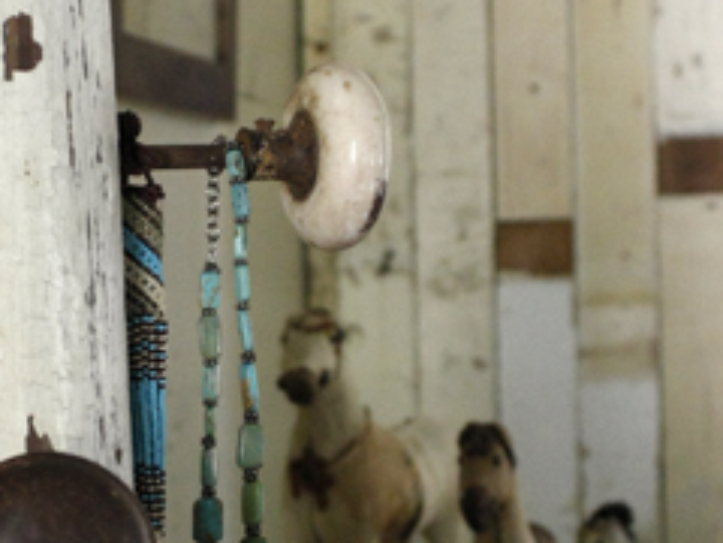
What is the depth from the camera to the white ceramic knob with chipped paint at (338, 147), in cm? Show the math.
Edge pixels: (338, 66), (338, 250)
True size across the line of sight ≈ 5.1 cm
Apparent size = 250 - 66 = 184 px
Focal length ≈ 2040 px
Distance = focal length · true size / apparent size = 2040 · 5.1 / 184 = 56.5 cm
